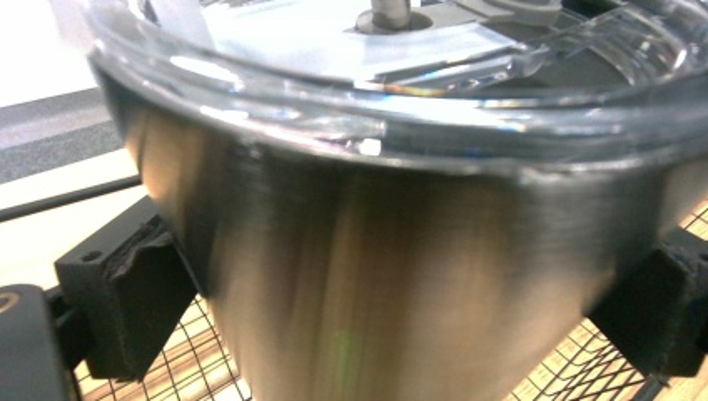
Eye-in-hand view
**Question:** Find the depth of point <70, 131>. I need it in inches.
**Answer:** Around 50.7 inches.

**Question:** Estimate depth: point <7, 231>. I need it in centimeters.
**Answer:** Around 25.0 centimeters.

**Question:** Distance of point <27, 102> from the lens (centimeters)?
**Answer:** Around 137.3 centimeters.

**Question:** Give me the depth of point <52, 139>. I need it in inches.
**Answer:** Around 49.3 inches.

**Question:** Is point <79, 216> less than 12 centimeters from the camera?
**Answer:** No.

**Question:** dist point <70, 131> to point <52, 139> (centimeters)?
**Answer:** Around 6.2 centimeters.

